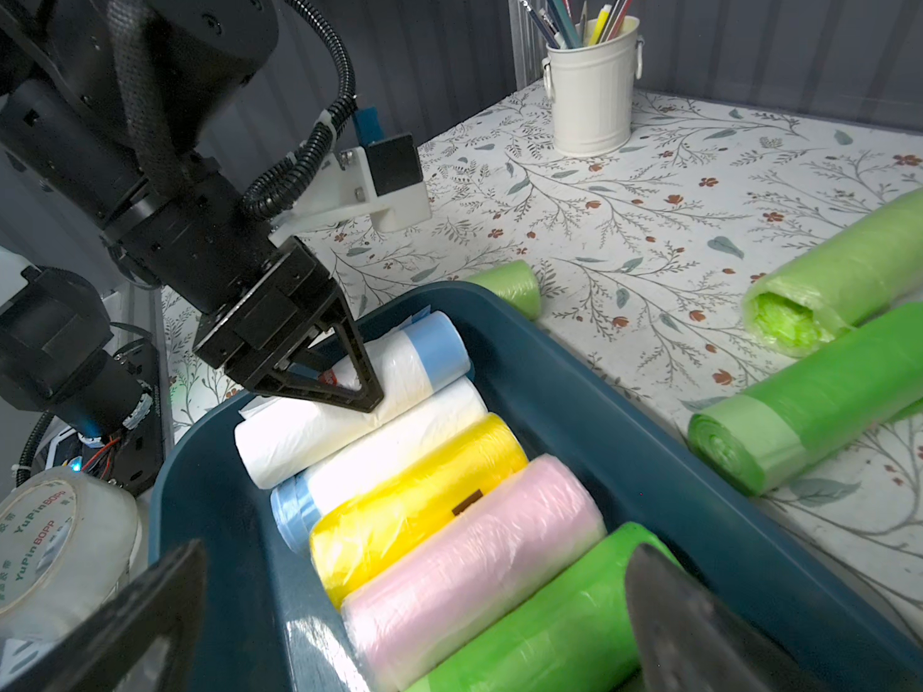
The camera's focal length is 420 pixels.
gripper-frame offset to the tape roll at pixel column 4, row 605, in cm? Just the number. Use signs: + is right and up and forward.

(-27.6, -19.1, 10.8)

Distance of the yellow roll at pixel column 384, row 521 from the gripper fingertips, in cm? Just the number.

14.0

